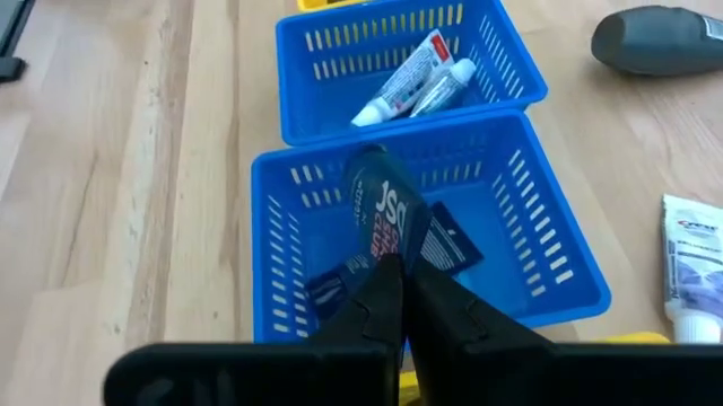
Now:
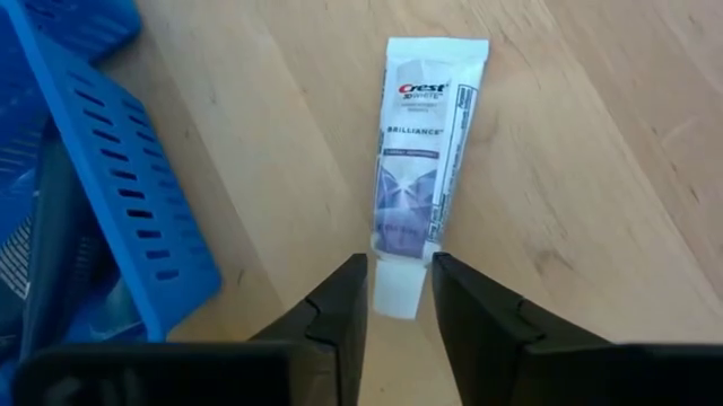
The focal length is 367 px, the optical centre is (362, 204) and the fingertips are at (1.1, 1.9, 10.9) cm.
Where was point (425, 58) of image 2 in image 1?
[695, 210]
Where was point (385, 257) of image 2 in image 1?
[694, 313]
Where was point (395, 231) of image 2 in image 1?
[707, 299]
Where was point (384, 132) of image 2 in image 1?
[675, 242]
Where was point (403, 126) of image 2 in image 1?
[690, 242]
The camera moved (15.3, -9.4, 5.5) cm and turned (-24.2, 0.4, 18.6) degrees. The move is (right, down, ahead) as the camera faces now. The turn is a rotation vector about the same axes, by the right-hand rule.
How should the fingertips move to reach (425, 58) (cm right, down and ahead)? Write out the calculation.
Same point in image 1: (695, 210)
Lens distortion: small
With the camera's turn undone = (695, 210) rotated by (24.2, -0.4, -18.6) degrees = (698, -80)
Disparity in x = 698 − 425 = 273 px
Pixels from centre = 698 − 362 = 336 px
Depth = (focal length × move right − pixels from centre × move ahead) ÷ disparity = (367 × 15.3 − 336 × 5.5) ÷ 273 = (5615.1 − 1848) ÷ 273 = 3767.1 ÷ 273 = 13.8 cm
Right of the camera = (x − centre x) × depth ÷ focal length = (425 − 362) × 13.8 ÷ 367 = 2.4 cm
Down from the camera = (y − centre y) × depth ÷ focal length = (58 − 204) × 13.8 ÷ 367 = -5.5 cm
From the fingertips = (right, down, depth) − fingertips = (2.4, -5.5, 13.8) − (1.1, 1.9, 10.9) = (1.3, -7.4, 2.9) cm
Would the fingertips close on that exact spot? no
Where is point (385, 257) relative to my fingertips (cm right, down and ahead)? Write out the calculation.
Same point in image 1: (694, 313)
Lens distortion: small
With the camera's turn undone = (694, 313) rotated by (24.2, -0.4, -18.6) degrees = (691, 44)
Disparity in x = 691 − 385 = 306 px
Pixels from centre = 691 − 362 = 329 px
Depth = (focal length × move right − pixels from centre × move ahead) ÷ disparity = (367 × 15.3 − 329 × 5.5) ÷ 306 = (5615.1 − 1809.5) ÷ 306 = 3805.6 ÷ 306 = 12.4 cm
Right of the camera = (x − centre x) × depth ÷ focal length = (385 − 362) × 12.4 ÷ 367 = 0.8 cm
Down from the camera = (y − centre y) × depth ÷ focal length = (257 − 204) × 12.4 ÷ 367 = 1.8 cm
From the fingertips = (right, down, depth) − fingertips = (0.8, 1.8, 12.4) − (1.1, 1.9, 10.9) = (-0.3, -0.1, 1.5) cm
Would the fingertips close on that exact spot? maybe
